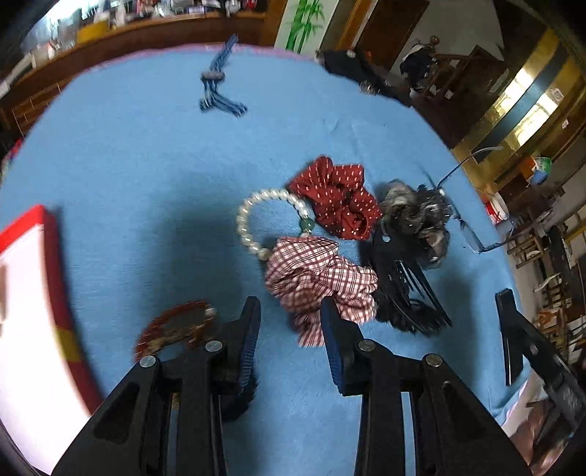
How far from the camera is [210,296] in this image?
153mm

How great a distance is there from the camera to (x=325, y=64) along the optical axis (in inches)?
16.23

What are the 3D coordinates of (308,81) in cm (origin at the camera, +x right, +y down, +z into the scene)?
(3.3, -32.0, 35.5)

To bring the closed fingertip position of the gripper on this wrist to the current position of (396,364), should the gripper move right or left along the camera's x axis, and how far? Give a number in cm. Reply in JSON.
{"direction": "right", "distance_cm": 3.7}

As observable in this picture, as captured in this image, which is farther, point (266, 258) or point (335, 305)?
point (266, 258)

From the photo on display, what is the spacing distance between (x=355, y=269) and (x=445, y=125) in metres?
2.817

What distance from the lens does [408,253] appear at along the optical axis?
18.1cm

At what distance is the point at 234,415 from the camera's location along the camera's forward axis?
0.389 ft

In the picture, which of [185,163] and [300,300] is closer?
[300,300]

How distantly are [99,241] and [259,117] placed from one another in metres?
0.234

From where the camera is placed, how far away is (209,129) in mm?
226

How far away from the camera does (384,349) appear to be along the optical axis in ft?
0.240

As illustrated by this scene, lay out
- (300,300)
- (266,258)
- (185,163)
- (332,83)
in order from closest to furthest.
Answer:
(300,300) → (266,258) → (185,163) → (332,83)

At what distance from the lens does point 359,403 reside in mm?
142

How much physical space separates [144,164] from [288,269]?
0.182 metres

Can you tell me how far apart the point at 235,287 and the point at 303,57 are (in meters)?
0.583

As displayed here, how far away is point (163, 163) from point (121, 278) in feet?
0.395

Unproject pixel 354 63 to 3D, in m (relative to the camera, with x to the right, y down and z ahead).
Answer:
(0.154, -0.440, 0.400)

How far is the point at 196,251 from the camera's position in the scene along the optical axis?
0.539ft

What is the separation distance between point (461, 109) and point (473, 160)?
1323mm

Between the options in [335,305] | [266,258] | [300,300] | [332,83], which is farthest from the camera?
[332,83]

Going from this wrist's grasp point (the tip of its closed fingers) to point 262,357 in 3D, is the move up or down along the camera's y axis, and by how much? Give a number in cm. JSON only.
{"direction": "down", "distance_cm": 4.4}

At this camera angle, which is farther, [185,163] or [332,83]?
[332,83]

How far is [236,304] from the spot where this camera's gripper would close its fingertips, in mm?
48

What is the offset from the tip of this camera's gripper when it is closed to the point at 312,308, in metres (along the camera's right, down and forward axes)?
(0.014, 0.007, 0.013)

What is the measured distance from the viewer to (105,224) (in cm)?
14.8

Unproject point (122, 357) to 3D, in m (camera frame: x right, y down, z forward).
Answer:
(-0.121, 0.081, 0.113)
